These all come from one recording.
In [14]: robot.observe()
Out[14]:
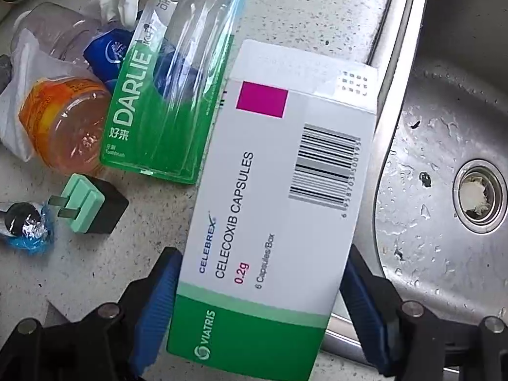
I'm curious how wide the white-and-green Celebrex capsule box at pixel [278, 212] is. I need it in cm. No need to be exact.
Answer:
6
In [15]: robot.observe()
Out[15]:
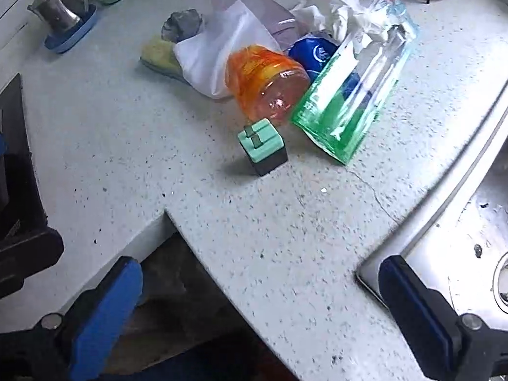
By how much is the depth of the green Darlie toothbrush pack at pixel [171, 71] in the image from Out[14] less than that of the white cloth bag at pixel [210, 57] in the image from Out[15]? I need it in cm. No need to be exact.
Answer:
9
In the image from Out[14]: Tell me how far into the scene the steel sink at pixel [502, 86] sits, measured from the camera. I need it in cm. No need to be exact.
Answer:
32
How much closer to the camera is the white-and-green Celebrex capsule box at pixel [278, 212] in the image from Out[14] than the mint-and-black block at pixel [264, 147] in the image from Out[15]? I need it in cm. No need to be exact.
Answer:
12
